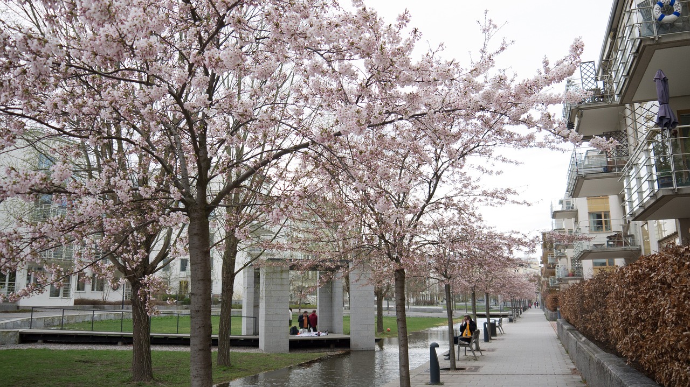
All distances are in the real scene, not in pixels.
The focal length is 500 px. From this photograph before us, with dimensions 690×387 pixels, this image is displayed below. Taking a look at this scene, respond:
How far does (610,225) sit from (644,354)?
30499 mm

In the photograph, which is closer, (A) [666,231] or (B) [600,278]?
(B) [600,278]

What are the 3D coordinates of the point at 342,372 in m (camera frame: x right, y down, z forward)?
(-0.09, 5.33, 14.94)

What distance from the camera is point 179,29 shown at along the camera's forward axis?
22.5ft

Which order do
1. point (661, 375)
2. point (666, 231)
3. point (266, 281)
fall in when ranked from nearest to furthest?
point (661, 375) < point (666, 231) < point (266, 281)

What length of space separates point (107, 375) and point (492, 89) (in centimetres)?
1204

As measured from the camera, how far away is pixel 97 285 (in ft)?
168

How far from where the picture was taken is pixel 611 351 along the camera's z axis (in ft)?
30.8

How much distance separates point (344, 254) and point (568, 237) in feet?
28.5

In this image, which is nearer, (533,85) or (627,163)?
(533,85)

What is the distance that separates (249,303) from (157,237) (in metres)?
7.43

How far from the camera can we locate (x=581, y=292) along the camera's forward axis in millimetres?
14047

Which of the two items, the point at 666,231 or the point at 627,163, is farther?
the point at 666,231

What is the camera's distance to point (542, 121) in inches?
304

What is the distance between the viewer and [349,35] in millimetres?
5906

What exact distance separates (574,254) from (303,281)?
20.4 meters

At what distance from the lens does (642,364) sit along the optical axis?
6207 mm

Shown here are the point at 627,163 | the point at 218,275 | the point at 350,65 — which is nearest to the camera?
the point at 350,65

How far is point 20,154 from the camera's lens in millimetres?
18703

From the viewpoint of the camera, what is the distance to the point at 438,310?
59875mm

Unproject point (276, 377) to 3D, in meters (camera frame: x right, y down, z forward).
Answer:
(-1.87, 5.03, 13.68)

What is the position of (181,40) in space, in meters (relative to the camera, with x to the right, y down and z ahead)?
(-2.50, -2.35, 7.68)

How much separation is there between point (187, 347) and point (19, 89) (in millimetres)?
18211
